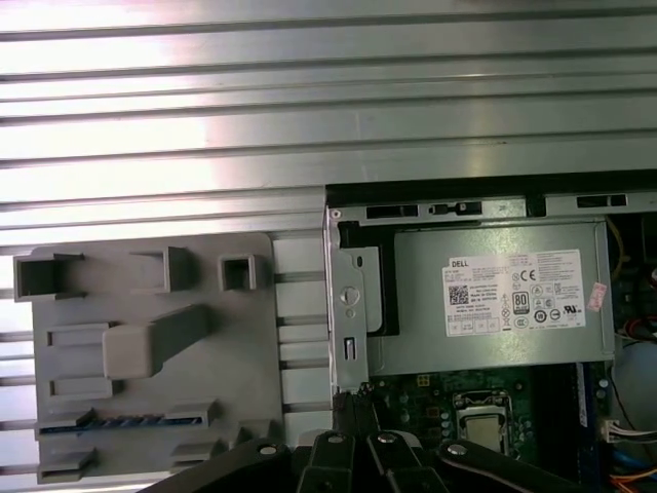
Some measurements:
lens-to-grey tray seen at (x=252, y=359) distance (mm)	367
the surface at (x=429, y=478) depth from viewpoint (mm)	89
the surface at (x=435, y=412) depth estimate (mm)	352
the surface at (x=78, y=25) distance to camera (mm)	379
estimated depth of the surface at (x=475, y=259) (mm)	219
